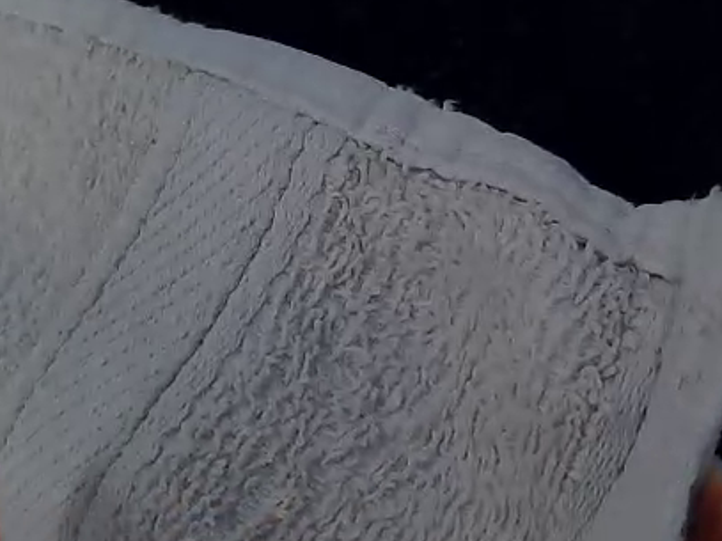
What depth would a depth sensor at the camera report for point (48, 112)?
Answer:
6.3 inches
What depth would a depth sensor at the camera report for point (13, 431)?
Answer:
5.7 inches
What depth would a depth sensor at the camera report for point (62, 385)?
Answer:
5.7 inches
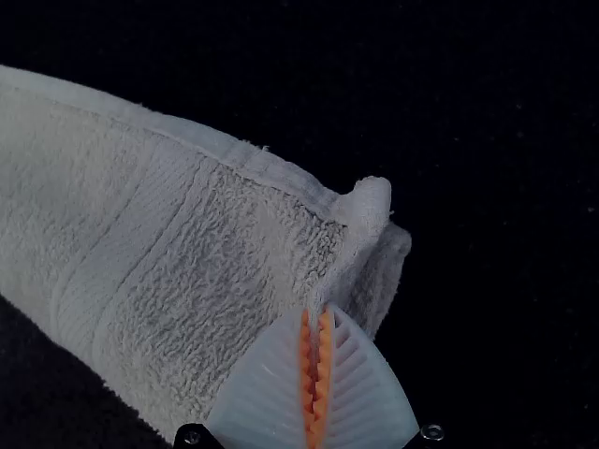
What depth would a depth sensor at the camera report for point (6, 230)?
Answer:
6.6 inches
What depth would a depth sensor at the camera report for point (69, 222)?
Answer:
6.3 inches
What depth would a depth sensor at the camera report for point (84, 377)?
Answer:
7.2 inches
